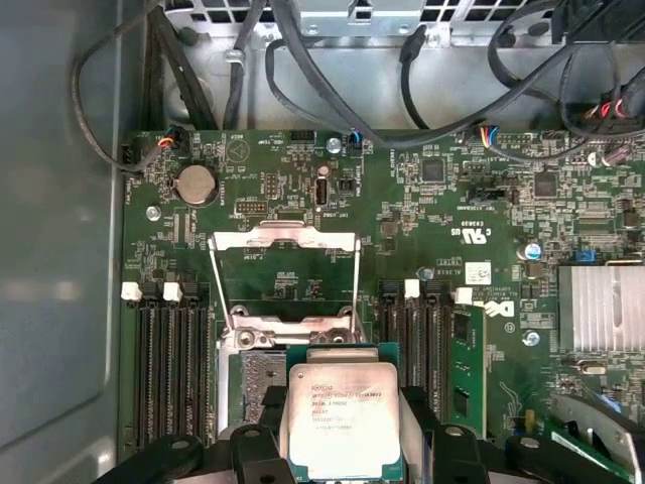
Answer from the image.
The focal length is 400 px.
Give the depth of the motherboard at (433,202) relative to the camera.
20.6 cm
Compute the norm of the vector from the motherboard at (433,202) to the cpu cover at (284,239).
7.9 cm
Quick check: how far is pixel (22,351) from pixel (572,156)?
26.3 cm
